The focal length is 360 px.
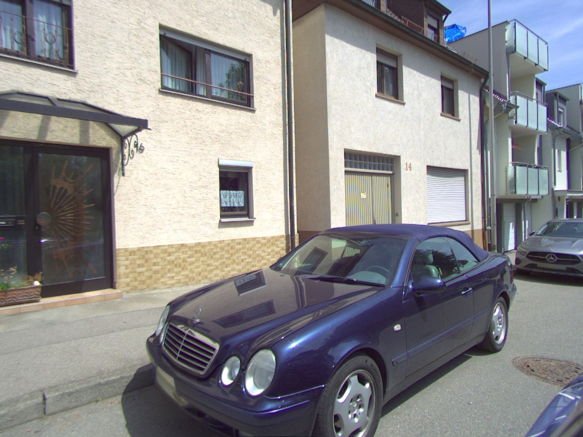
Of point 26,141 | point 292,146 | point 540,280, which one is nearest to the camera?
point 26,141

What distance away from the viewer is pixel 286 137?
25.5ft

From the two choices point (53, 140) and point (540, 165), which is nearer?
point (53, 140)

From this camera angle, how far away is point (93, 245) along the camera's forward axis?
5.29 metres

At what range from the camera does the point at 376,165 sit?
1029cm

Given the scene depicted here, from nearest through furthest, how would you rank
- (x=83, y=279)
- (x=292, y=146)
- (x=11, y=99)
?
1. (x=11, y=99)
2. (x=83, y=279)
3. (x=292, y=146)

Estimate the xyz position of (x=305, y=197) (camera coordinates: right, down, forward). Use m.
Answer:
(0.36, -0.50, 9.26)

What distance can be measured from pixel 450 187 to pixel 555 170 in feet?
34.5

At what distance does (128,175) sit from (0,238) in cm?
181

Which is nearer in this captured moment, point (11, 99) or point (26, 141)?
point (11, 99)

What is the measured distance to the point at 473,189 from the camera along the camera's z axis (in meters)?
13.6

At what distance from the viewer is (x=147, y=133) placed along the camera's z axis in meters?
5.75

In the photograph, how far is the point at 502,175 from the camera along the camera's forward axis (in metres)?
15.2

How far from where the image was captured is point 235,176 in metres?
7.39

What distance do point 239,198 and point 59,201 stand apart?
311cm

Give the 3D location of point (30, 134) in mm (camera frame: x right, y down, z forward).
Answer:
(-3470, -1074, 4682)

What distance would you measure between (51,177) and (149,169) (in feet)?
4.50

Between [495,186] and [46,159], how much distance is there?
13719mm

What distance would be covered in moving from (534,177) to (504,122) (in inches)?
108

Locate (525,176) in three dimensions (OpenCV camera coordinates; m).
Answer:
(9.72, -1.69, 15.36)

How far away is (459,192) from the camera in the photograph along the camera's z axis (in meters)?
13.2

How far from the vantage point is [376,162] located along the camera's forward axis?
403 inches

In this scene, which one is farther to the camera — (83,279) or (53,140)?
(83,279)
